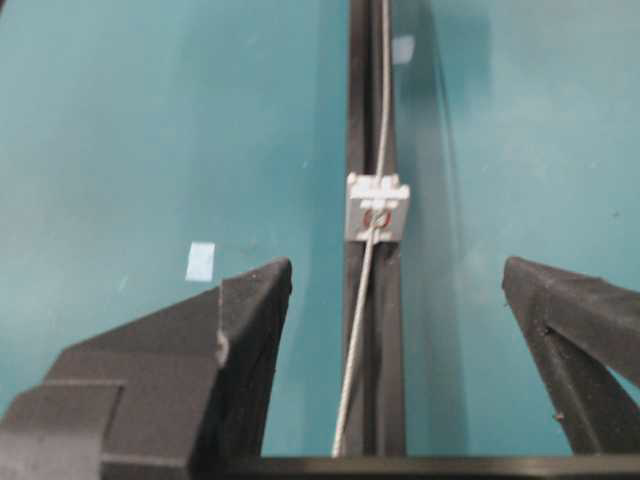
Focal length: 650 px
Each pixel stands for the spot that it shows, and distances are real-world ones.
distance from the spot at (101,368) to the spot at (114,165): 240 millimetres
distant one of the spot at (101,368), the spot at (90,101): the spot at (90,101)
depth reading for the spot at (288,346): 256 millimetres
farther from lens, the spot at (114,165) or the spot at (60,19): the spot at (60,19)
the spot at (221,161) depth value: 305 millimetres
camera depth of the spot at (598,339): 109 millimetres
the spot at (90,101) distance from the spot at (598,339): 283 millimetres
